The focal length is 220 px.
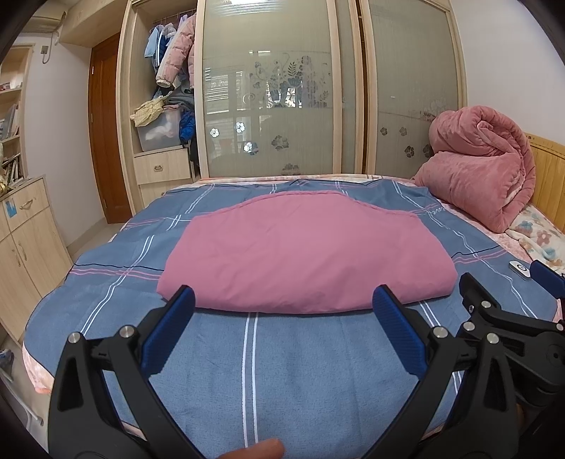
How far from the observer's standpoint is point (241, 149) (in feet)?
3.813

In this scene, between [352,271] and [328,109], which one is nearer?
[352,271]

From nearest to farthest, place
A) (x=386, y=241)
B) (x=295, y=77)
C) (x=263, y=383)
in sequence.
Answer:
(x=263, y=383), (x=386, y=241), (x=295, y=77)

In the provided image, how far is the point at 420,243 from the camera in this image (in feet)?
1.281

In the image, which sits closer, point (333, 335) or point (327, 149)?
point (333, 335)

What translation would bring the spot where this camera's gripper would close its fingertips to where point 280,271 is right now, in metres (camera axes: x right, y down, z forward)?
(-0.004, 0.038, 0.205)

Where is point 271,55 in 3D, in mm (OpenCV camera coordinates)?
(-65, -928, 926)

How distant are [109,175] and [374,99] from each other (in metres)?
2.359

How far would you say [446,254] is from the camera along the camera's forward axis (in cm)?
36.7

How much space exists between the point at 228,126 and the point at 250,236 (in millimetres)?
920

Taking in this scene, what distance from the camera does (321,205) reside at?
486mm

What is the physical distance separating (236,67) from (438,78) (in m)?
1.334

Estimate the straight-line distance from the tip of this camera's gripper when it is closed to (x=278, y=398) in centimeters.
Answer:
19.1

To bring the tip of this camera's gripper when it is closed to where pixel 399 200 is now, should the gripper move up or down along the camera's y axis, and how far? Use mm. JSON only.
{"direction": "up", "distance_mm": 140}

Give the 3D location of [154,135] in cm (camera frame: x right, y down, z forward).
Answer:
(-84.4, -58.5, 115.3)

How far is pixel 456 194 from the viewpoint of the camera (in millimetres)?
724

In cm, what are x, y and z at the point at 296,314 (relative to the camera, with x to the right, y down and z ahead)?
(2.1, 14.2, 32.7)

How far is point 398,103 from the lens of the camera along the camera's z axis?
1.050 meters

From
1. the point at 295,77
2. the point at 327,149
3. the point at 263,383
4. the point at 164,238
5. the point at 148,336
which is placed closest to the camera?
the point at 148,336

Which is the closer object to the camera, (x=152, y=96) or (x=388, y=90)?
(x=388, y=90)

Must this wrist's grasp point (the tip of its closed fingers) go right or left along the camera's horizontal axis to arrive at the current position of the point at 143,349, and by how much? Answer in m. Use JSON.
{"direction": "left", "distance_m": 0.051}

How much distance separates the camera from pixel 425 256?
35.8cm

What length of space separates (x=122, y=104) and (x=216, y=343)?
4.972ft

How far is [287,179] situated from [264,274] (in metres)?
0.849

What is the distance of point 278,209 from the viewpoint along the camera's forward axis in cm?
49.1

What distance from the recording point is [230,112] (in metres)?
1.063

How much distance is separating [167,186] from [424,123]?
1760 millimetres
